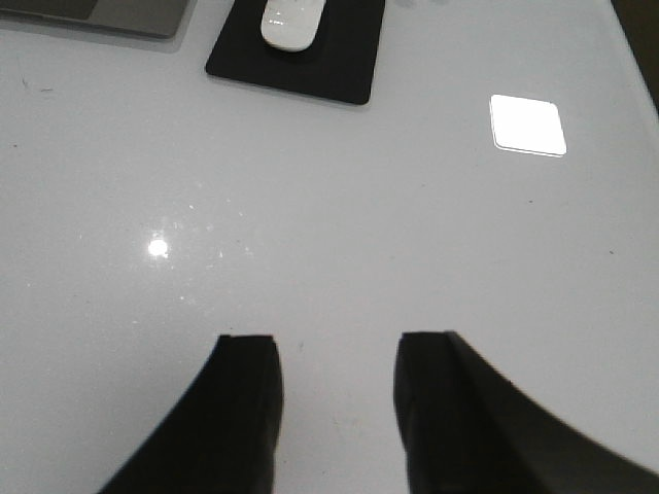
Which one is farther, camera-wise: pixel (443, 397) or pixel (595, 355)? Pixel (595, 355) is deeper.
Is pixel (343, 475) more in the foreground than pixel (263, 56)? Yes
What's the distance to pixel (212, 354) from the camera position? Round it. Pixel (212, 354) sits about 10 centimeters away.
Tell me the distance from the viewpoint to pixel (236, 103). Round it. That's 48 centimeters.
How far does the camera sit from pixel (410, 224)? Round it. Depth: 43 centimeters.
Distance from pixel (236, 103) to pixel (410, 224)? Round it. I'd say 20 centimeters.
